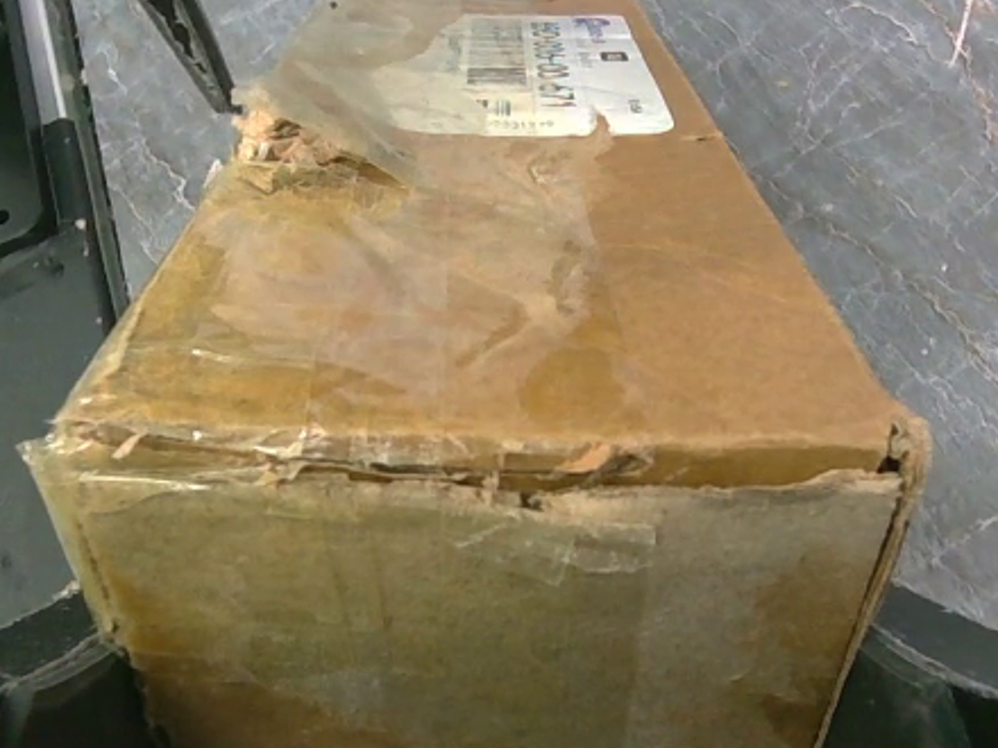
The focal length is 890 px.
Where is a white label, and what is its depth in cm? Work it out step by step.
Location: (497, 73)
Opposite edges: (373, 75), (652, 75)
Apparent size = 652 − 373 = 279 px
Physical size ≈ 4.9 cm
Distance = focal length × physical size / apparent size = 890 × 4.9 / 279 = 15.6 cm
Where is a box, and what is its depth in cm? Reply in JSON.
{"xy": [481, 477], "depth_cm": 7.0}
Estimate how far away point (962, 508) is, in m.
0.249
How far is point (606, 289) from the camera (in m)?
0.091
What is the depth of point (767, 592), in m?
0.076
